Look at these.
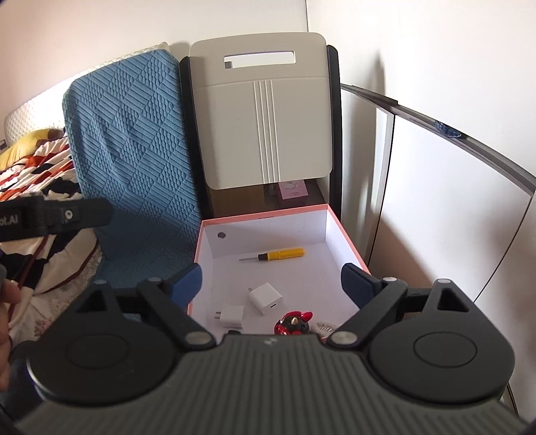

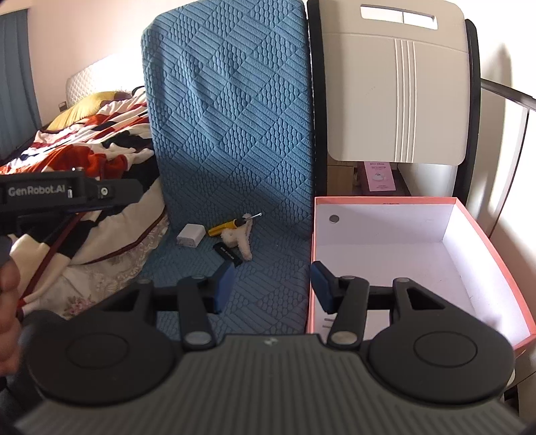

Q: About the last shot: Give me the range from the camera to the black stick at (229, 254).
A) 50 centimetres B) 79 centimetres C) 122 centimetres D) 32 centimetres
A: A
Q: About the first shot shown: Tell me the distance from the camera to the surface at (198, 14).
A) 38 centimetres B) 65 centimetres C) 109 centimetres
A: C
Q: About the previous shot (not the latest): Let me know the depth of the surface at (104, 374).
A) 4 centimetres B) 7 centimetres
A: A
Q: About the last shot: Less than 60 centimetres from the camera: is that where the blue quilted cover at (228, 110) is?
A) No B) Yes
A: B
